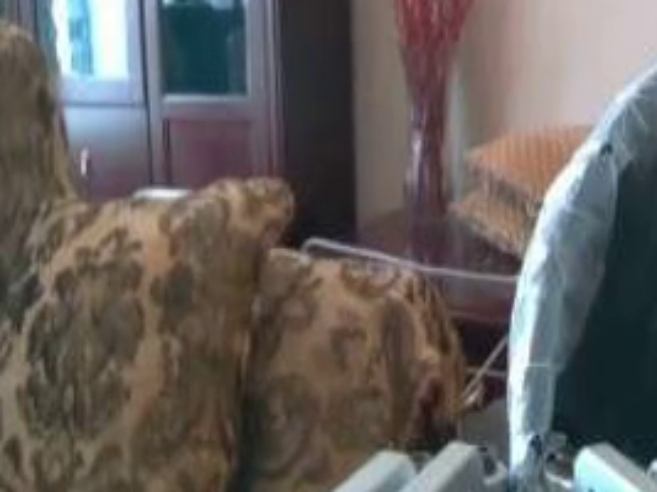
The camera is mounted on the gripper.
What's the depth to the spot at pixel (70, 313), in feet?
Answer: approx. 3.6 feet
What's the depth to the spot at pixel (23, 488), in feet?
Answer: approx. 3.5 feet
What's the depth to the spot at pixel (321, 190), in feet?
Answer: approx. 8.3 feet
